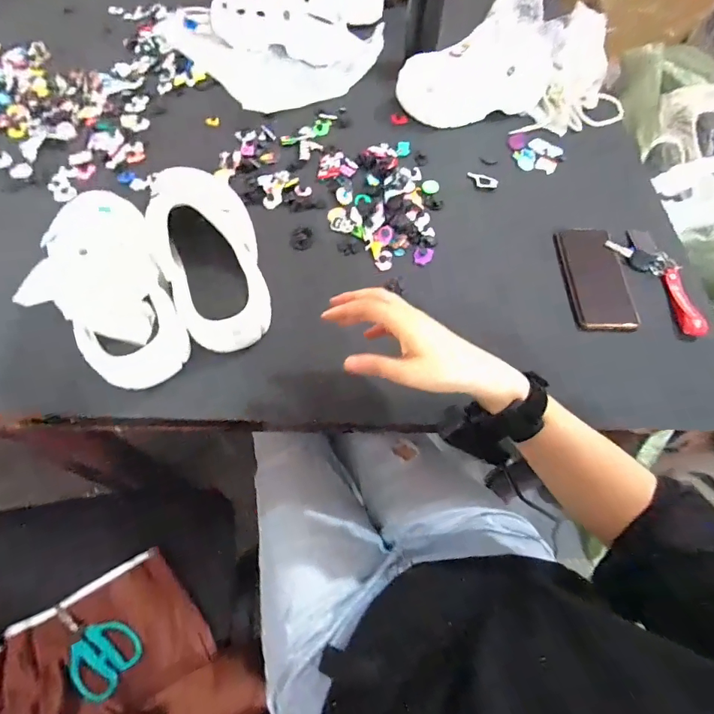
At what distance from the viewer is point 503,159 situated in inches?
25.77

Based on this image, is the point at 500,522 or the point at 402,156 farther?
the point at 402,156

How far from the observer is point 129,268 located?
1.451 ft

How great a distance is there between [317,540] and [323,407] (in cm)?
18.1

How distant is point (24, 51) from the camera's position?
78.1 centimetres

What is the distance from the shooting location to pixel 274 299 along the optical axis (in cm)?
53.2

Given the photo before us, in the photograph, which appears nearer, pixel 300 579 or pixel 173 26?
pixel 300 579

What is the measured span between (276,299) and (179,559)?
0.445 metres

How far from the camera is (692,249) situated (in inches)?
29.13

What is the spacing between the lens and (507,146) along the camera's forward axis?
666 millimetres

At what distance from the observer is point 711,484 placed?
2.421 ft

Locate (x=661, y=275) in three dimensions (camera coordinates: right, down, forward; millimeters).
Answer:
(398, -107, 537)

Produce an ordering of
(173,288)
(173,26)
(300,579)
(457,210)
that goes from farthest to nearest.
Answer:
(173,26) > (457,210) > (300,579) > (173,288)

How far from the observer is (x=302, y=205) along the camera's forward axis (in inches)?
23.62

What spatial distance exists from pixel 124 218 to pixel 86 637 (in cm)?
59.3

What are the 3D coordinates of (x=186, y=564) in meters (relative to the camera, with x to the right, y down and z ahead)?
(-0.260, 0.317, 0.683)

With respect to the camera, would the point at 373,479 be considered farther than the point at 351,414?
Yes

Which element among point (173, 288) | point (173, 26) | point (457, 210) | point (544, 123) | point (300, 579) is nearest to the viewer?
point (173, 288)

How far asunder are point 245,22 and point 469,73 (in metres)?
0.430

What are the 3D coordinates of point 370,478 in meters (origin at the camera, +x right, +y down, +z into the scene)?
(0.021, 0.176, 0.634)

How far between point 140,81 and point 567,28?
77.4 centimetres

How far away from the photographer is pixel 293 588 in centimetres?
51.8

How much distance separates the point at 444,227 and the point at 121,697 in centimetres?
80.4
